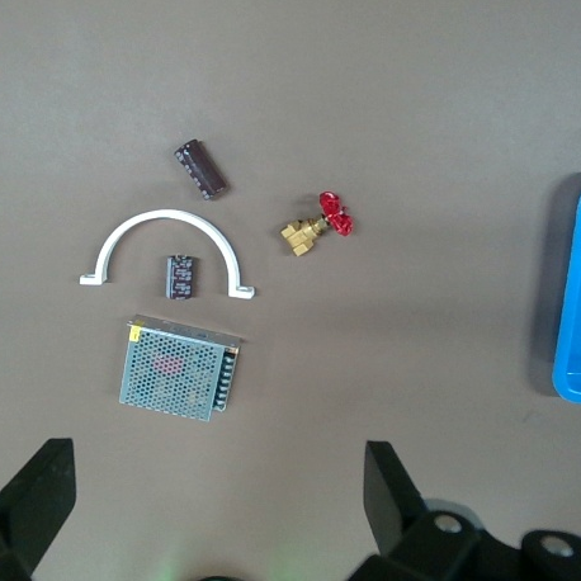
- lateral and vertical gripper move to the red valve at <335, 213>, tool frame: right by 10 cm, then up by 10 cm
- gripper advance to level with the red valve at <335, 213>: 36 cm
